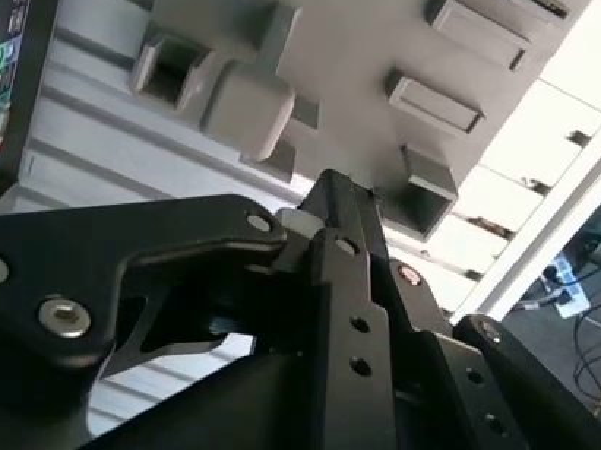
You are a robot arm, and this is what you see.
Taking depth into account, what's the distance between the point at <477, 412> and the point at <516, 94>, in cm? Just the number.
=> 29.8
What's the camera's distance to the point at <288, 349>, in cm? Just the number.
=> 10.4
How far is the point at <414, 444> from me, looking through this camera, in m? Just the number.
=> 0.085
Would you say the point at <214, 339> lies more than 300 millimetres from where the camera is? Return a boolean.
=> false
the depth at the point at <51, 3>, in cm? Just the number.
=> 32.0
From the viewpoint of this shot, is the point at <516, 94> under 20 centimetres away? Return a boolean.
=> false
